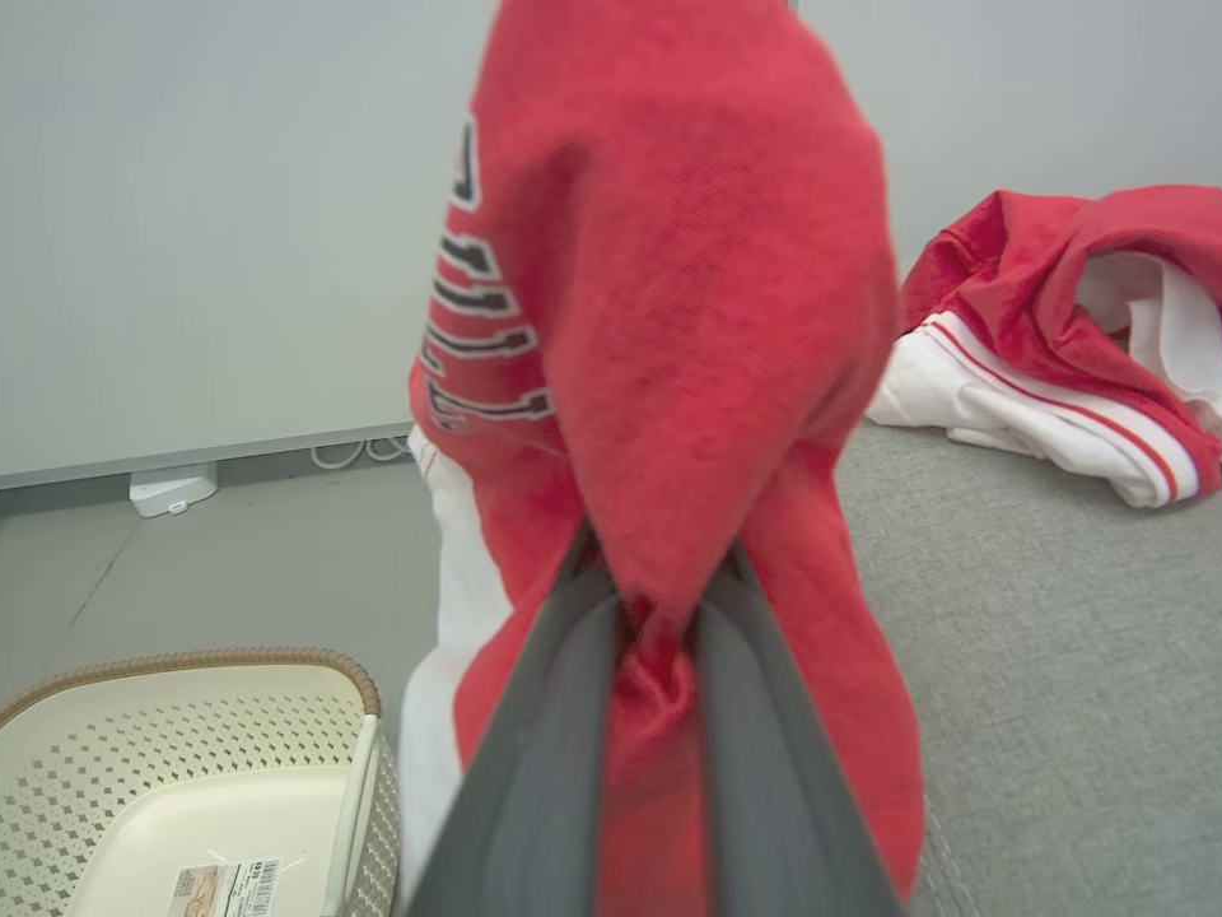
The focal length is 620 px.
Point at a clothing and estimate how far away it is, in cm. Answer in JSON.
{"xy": [1138, 345], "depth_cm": 23.3}
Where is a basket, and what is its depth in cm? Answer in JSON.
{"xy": [176, 781], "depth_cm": 49.5}
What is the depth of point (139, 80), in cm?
50.4
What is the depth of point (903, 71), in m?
0.609
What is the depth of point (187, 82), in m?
0.512
